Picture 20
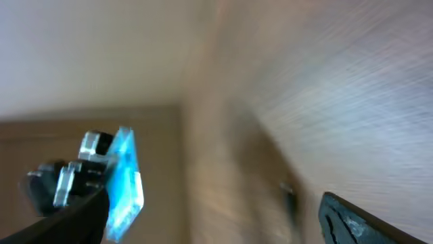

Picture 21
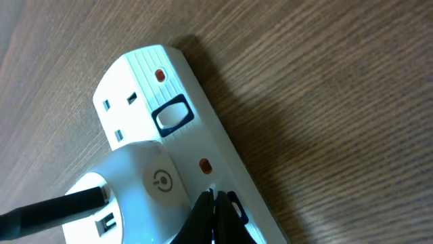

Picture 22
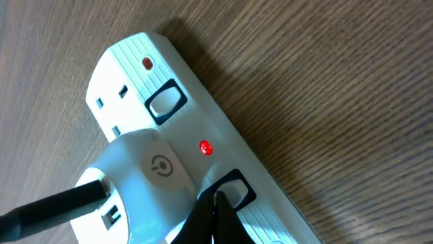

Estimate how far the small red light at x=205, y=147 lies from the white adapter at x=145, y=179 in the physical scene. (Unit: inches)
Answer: In the real scene, the white adapter at x=145, y=179 and the small red light at x=205, y=147 are separated by 1.3 inches, point to point.
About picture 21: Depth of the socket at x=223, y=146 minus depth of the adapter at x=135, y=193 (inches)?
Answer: Relative to the camera, the socket at x=223, y=146 is deeper than the adapter at x=135, y=193 by 1.2 inches.
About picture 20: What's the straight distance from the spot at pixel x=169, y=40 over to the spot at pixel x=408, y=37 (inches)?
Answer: As the crow flies, the spot at pixel x=169, y=40 to the spot at pixel x=408, y=37 is 18.8 inches.
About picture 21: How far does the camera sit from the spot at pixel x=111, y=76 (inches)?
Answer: Looking through the camera, the spot at pixel x=111, y=76 is about 5.1 inches away.
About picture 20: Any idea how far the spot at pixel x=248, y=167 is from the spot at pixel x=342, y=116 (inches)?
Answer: The direct distance between the spot at pixel x=248, y=167 and the spot at pixel x=342, y=116 works out to 6.3 inches.
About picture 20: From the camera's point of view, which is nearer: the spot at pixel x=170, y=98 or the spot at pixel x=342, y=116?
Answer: For the spot at pixel x=170, y=98 versus the spot at pixel x=342, y=116, closer to the camera is the spot at pixel x=342, y=116.
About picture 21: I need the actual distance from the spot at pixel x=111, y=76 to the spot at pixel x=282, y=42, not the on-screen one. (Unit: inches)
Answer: Straight-line distance, the spot at pixel x=111, y=76 to the spot at pixel x=282, y=42: 3.8 inches.
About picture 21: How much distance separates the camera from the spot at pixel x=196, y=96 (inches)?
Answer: From where the picture was taken, the spot at pixel x=196, y=96 is about 4.6 inches away.
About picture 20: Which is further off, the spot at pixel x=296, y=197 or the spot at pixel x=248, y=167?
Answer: Depth comparison of the spot at pixel x=296, y=197 and the spot at pixel x=248, y=167: the farther is the spot at pixel x=248, y=167.
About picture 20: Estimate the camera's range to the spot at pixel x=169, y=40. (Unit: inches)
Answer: The picture puts the spot at pixel x=169, y=40 at a depth of 20.2 inches.
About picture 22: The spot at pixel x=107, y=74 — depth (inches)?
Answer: The estimated depth of the spot at pixel x=107, y=74 from the camera is 4.9 inches.
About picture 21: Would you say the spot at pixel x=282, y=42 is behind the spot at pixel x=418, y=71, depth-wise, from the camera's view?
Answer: Yes
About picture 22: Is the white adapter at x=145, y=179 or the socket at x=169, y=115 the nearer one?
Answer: When the white adapter at x=145, y=179 and the socket at x=169, y=115 are compared by distance to the camera, the closer is the white adapter.
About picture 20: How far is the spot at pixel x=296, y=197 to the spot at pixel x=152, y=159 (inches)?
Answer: Between the spot at pixel x=296, y=197 and the spot at pixel x=152, y=159, the distance is 30.8 inches.
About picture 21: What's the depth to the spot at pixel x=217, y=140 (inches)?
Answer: The distance between the camera and the spot at pixel x=217, y=140 comes out to 4.2 inches.
